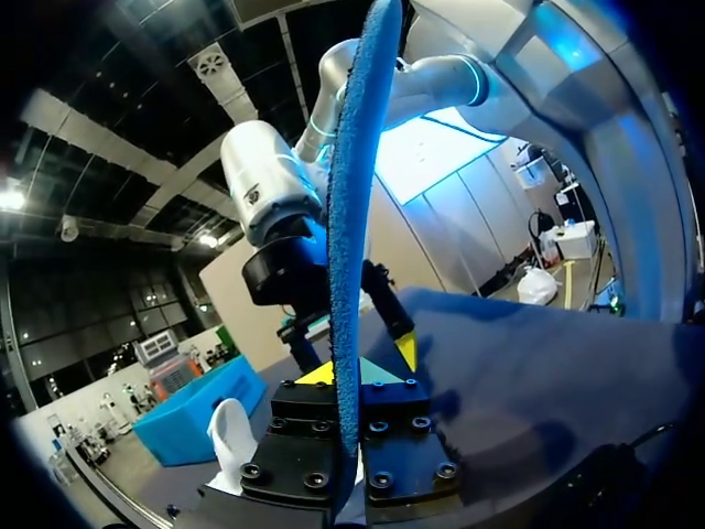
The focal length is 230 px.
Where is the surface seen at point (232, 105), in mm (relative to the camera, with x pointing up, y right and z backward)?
(3009, -2151, -3058)

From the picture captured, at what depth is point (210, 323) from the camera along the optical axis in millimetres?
6182

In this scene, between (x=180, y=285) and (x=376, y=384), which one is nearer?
(x=376, y=384)

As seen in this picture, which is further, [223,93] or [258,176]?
[223,93]

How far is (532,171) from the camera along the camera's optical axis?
184.3 centimetres

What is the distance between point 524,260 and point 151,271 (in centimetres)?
918.4

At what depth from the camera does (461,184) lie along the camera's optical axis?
2.110m

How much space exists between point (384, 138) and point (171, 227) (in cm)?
669.2

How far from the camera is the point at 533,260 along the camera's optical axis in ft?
6.037

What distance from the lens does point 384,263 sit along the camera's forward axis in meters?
2.137

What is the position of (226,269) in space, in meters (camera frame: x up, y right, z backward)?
(0.006, -1.426, -2.405)

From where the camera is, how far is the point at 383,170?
188.8 cm

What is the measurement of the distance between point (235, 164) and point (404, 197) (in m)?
1.775

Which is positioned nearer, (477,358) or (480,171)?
(477,358)

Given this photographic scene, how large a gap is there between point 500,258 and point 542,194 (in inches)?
37.26

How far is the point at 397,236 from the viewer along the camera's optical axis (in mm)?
2119

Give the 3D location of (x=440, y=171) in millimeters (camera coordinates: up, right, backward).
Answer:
(777, 703, -1624)

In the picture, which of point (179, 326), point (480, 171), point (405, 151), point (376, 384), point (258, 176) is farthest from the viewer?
point (179, 326)

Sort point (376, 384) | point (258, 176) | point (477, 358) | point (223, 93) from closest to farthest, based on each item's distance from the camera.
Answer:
point (376, 384)
point (258, 176)
point (477, 358)
point (223, 93)

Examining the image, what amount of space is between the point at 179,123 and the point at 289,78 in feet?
7.321

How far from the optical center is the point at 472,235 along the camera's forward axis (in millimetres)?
2147

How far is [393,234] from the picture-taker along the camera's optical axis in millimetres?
2118

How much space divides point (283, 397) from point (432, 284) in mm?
2212
